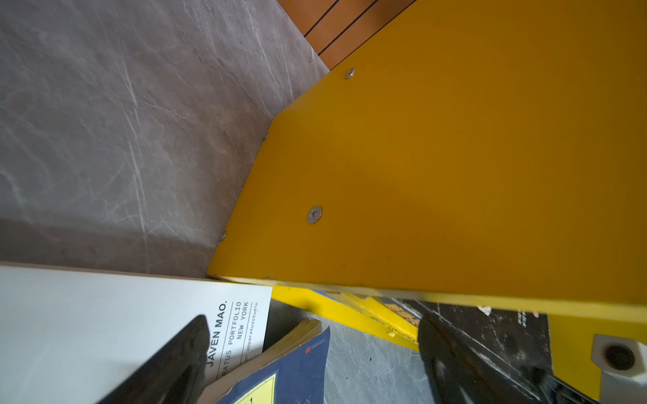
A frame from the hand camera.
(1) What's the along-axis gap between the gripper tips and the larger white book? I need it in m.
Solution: Counting only the direction the gripper points, the larger white book is ahead of the jaw tips by 0.03 meters.
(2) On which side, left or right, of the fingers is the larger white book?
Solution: With respect to the fingers, the larger white book is located on the left.
